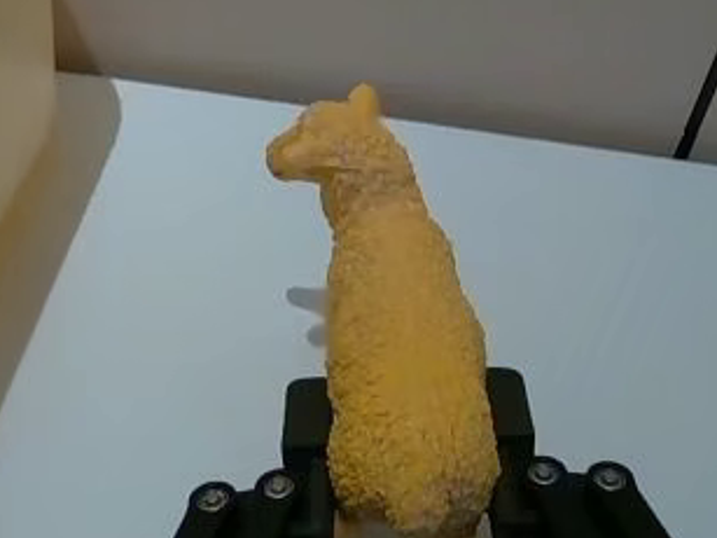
The distance from the spot at 260,485 to the sheep at 398,328 is 4 centimeters.
From the viewpoint of this photo, the sheep at 398,328 is 16 centimeters away.
The estimated depth of the spot at 54,483 from the camera is 19 centimeters.
